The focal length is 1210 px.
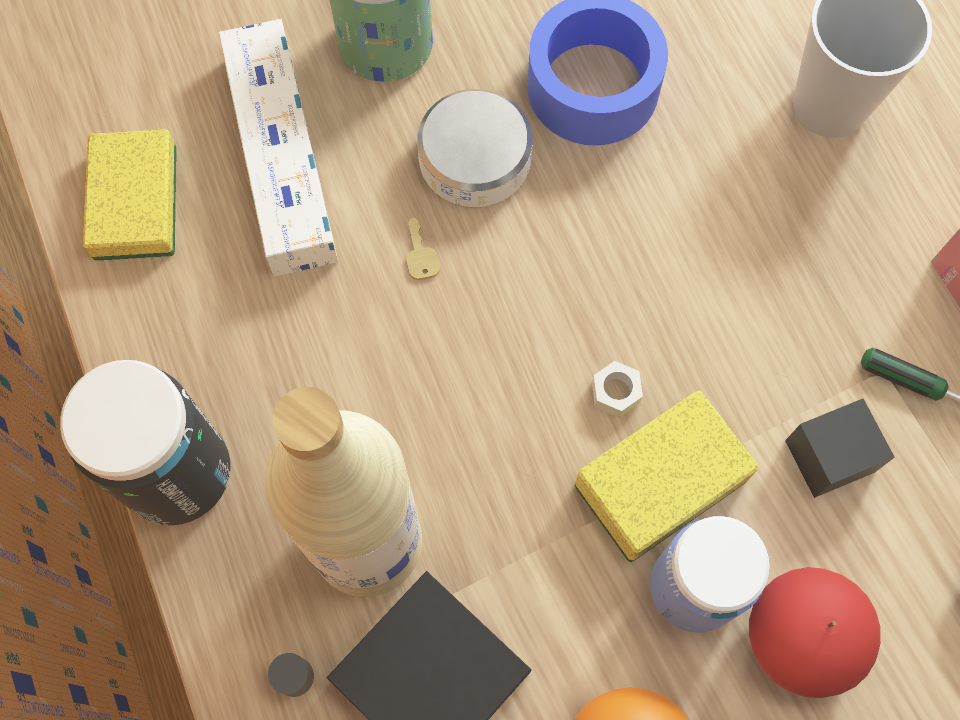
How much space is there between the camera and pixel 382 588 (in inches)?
31.36

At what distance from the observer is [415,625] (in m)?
0.782

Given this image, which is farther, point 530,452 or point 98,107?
point 98,107

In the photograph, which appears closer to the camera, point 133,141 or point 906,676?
point 906,676

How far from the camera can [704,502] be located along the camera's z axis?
2.608 feet

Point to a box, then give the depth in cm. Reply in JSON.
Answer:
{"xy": [277, 148], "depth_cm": 88.4}

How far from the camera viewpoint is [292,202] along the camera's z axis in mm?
870

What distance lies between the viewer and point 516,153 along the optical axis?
885 mm

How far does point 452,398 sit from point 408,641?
0.176 meters

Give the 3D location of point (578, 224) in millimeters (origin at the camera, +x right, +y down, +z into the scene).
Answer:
(73, -101, 905)

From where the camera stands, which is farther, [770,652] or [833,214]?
[833,214]

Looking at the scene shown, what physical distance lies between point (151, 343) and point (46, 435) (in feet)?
2.870

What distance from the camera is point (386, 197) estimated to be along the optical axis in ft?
2.993

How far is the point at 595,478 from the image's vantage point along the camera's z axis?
0.800 meters

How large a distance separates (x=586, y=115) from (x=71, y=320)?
0.403 m

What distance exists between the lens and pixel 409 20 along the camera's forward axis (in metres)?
0.876

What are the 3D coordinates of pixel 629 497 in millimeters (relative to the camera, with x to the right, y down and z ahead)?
(98, 90, 796)

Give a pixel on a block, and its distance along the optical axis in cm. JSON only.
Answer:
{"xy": [839, 447], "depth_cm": 80.4}

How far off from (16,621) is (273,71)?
26.48 inches
